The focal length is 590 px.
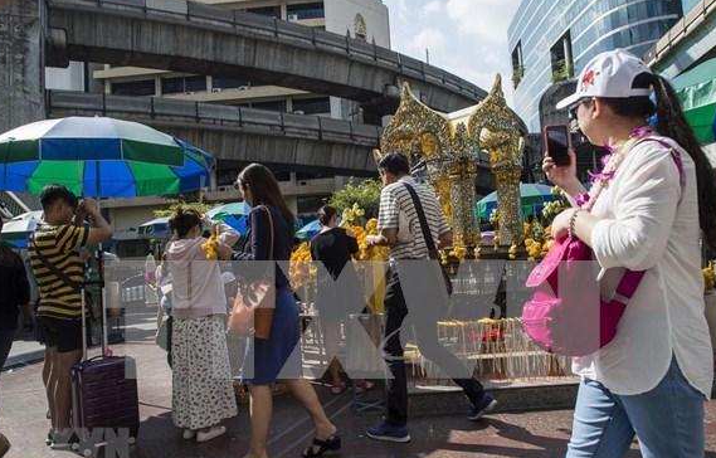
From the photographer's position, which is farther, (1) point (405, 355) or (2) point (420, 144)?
(2) point (420, 144)

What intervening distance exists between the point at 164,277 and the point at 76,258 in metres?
1.55

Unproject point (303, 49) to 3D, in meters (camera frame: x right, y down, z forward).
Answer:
(-1.80, -5.95, 19.56)

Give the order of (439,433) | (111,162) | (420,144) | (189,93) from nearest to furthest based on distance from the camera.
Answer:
(439,433) < (111,162) < (420,144) < (189,93)

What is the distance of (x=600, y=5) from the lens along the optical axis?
186 ft

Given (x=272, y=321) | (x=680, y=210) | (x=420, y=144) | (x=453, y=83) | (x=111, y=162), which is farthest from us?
(x=453, y=83)

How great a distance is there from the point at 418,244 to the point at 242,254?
1.26 meters

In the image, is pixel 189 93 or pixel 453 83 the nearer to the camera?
pixel 453 83

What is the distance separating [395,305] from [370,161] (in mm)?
19515

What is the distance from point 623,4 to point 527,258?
182ft

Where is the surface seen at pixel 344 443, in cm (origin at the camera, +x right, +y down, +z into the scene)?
(-10, 158, 430)

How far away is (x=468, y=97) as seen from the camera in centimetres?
2526

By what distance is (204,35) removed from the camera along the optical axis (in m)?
18.2

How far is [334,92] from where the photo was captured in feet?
71.3

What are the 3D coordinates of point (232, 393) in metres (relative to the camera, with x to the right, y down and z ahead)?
(-1.06, 1.39, 4.95)

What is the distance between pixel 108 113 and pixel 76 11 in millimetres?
2927

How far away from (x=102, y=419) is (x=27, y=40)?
14476 millimetres

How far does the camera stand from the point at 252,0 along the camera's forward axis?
45800 millimetres

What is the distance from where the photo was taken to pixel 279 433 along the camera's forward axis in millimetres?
4699

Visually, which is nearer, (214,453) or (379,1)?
(214,453)

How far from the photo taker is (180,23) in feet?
57.7

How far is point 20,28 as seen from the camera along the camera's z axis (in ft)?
49.9

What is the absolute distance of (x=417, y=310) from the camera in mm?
4185
